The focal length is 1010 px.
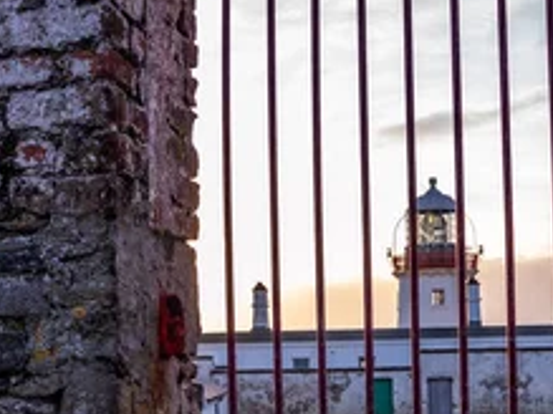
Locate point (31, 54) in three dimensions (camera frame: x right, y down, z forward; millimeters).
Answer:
(-673, -414, 2854)

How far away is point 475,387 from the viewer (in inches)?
763

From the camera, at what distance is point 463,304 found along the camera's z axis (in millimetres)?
3132

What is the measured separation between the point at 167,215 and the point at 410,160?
778 millimetres

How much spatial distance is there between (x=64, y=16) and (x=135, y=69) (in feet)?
0.85

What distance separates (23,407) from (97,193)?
0.62m

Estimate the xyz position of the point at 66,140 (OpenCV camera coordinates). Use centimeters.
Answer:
(-57, -18, 278)

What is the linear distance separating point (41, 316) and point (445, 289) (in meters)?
19.2

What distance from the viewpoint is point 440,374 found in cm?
2007

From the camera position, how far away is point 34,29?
2.86 metres

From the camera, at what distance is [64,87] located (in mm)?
2815

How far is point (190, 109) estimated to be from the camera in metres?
3.57

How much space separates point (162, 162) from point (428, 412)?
56.5ft

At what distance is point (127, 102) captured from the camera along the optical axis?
2910 millimetres

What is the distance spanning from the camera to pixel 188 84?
3552 mm

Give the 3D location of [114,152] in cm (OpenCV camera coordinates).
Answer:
(-44, -14, 278)

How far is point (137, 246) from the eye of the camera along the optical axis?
9.46 feet

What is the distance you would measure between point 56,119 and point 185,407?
107cm
